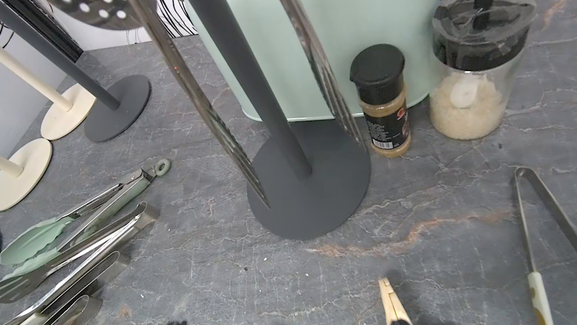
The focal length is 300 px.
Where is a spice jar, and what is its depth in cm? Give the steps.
Location: (377, 65)
Opposite edges: (359, 103), (405, 99)
Apparent span = sqrt((405 - 359)**2 + (103 - 99)**2) = 46 px
Actual span ~ 3.7 cm
Depth = focal length * actual span / apparent span = 300 * 3.7 / 46 = 24.1 cm
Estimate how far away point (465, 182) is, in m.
0.270
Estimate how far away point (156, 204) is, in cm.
39.6
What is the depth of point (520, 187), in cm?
25.1
